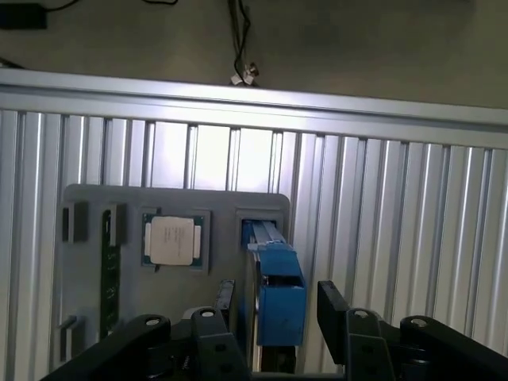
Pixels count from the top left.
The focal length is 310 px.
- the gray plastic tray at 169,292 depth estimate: 28.8 cm.
